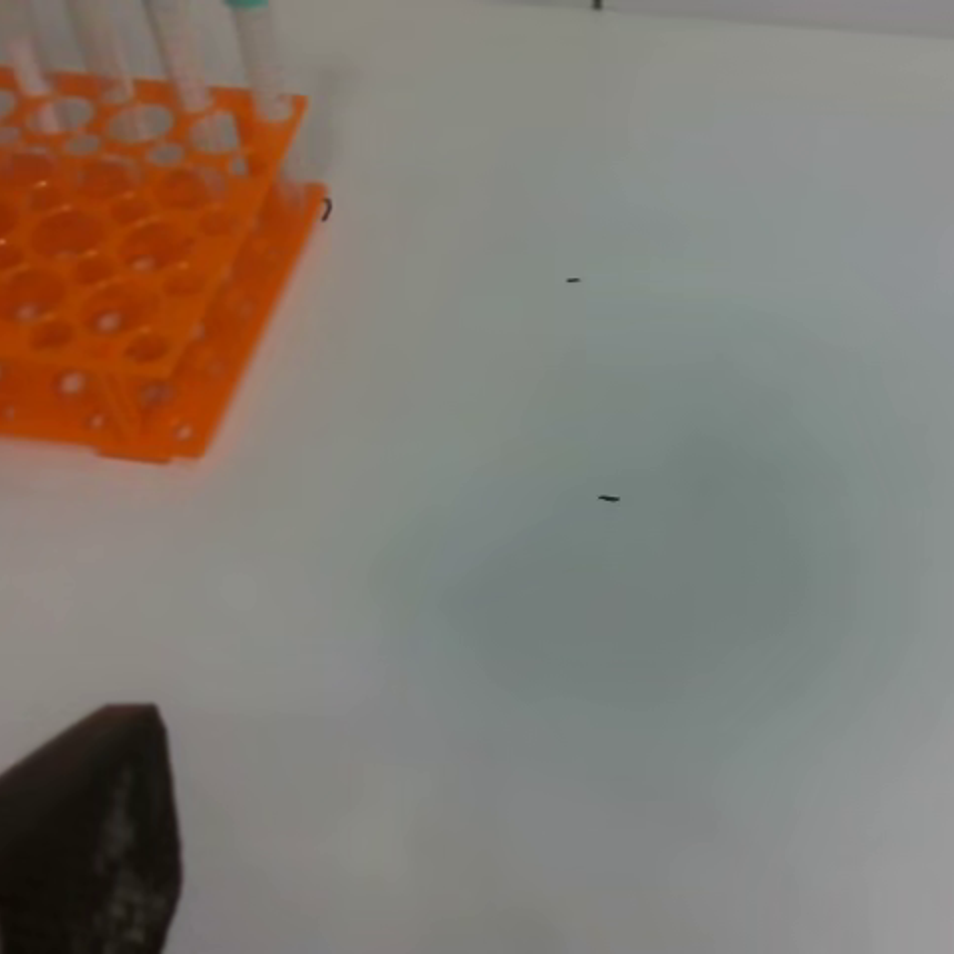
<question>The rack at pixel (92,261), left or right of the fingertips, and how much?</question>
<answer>Something like 0.202 meters left.</answer>
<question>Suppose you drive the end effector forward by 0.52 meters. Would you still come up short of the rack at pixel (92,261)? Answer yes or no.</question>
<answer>No.</answer>
